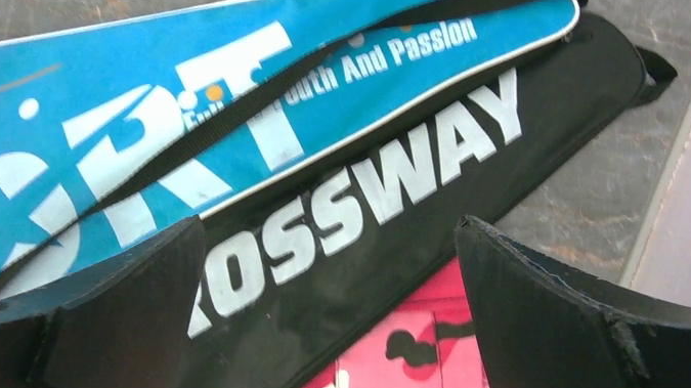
1. What is the lateral distance, with direction, from the gripper tips to the black cover seen at (313, 265), in centimetres?
1.4 cm to the left
2. What is the depth value of the blue cover seen at (42, 113), in centimetres?
approximately 31.6 cm
3. Camera view: the blue cover seen at (42, 113) left or right of the gripper?
left
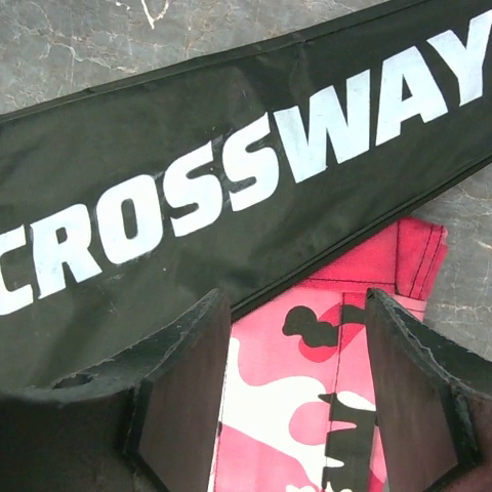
4. What is the lateral distance, with direction, from the gripper tips to the black cover seen at (142, 194), in centimetres?
10.1 cm to the left
5. What is the depth value of the black cover seen at (142, 194), in centimetres?
approximately 28.6 cm
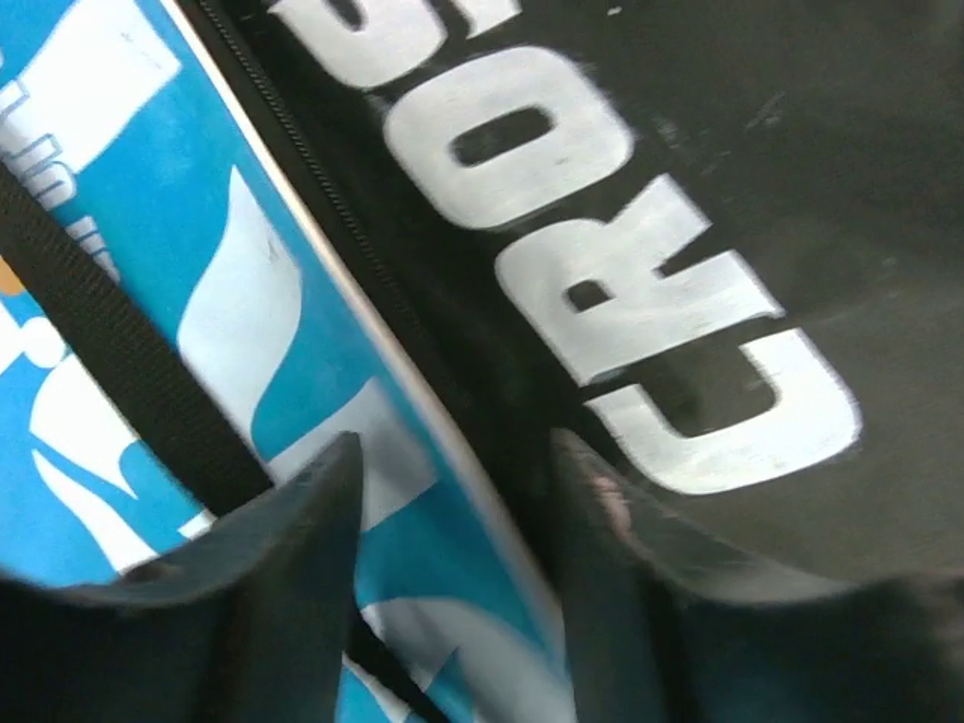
6. What is the lateral distance, with direction, from the gripper tips to the blue cover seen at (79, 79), in centimetres?
9.4 cm to the left
7. What is the depth value of the blue cover, in centimetres?
approximately 16.2 cm
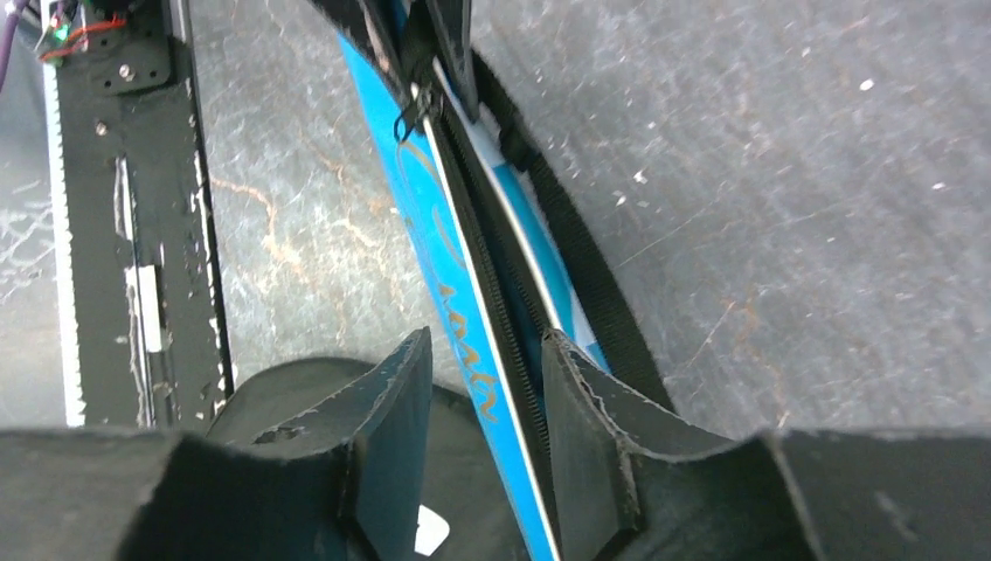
8. What is the lateral distance, with direction, from the gripper tips to the black webbing strap seen at (596, 289), in centimetres?
4.0 cm to the right
9. What is the depth value of the black webbing strap seen at (596, 289), in centimetres?
approximately 18.9 cm
